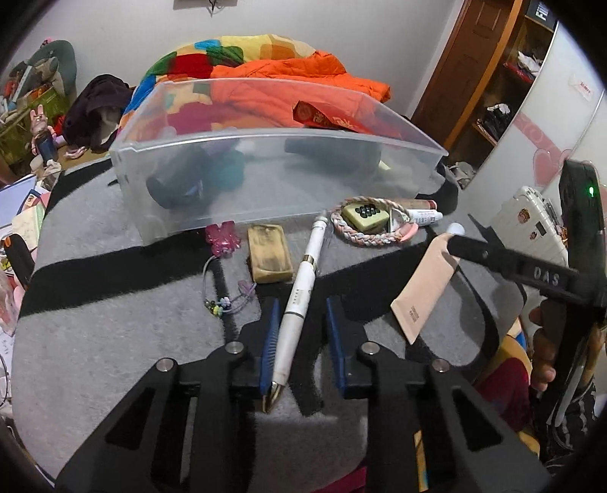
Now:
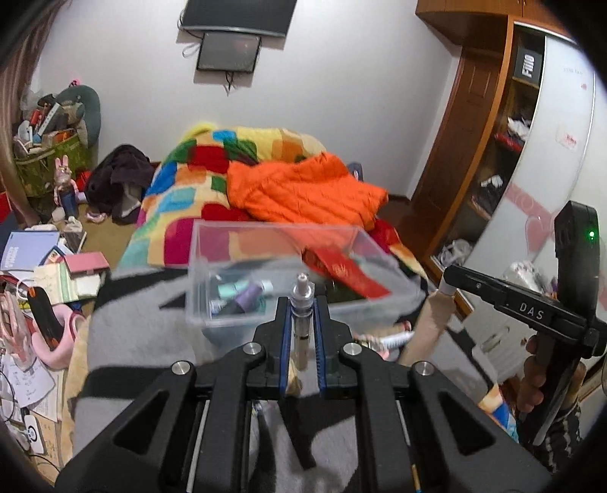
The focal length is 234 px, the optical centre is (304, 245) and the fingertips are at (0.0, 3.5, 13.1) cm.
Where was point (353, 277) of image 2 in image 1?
[359, 129]
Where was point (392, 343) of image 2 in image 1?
[419, 219]
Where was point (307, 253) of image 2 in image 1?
[301, 106]
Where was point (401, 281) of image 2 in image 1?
[418, 134]
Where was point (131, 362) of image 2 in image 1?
[64, 257]
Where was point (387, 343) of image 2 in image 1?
[413, 214]
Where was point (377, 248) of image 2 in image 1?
[387, 108]
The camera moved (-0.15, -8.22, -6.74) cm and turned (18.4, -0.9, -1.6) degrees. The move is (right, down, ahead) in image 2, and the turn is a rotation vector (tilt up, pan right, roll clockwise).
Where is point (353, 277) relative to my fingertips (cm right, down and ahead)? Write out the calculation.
Same point in image 1: (359, 129)
Lens distortion: too large to triangulate
Depth by eye ≈ 30.1 cm
Right of the camera ≈ 6.5 cm
Down from the camera ≈ 4.2 cm
Offset = (right, down, depth) - fingertips = (6.5, 4.2, 30.1) - (0.0, 3.5, 13.1) = (6.5, 0.7, 17.0) cm
Between the fingers? no
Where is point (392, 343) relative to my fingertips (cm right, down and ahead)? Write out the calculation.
Same point in image 1: (419, 219)
Lens distortion: too large to triangulate
Depth by eye ≈ 26.0 cm
Right of the camera ≈ 11.2 cm
Down from the camera ≈ 12.4 cm
Offset = (right, down, depth) - fingertips = (11.2, 12.4, 26.0) - (0.0, 3.5, 13.1) = (11.2, 8.9, 12.9) cm
Between the fingers? no
